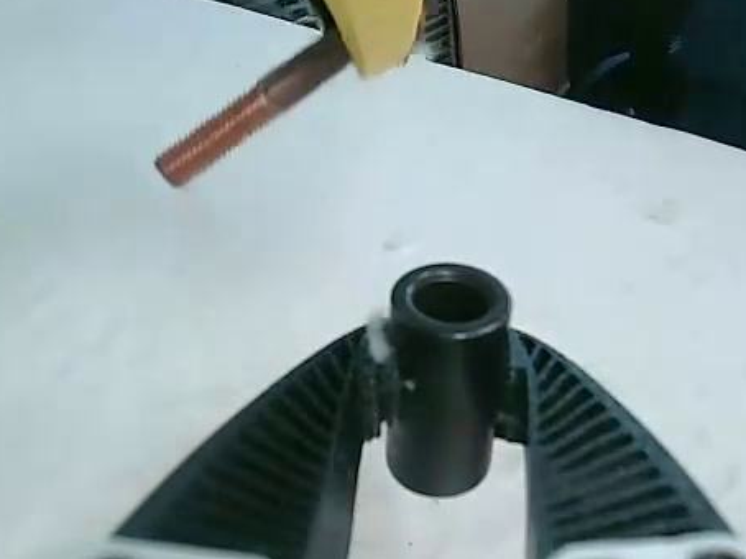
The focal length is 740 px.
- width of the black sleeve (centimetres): 2.0
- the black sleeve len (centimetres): 4.3
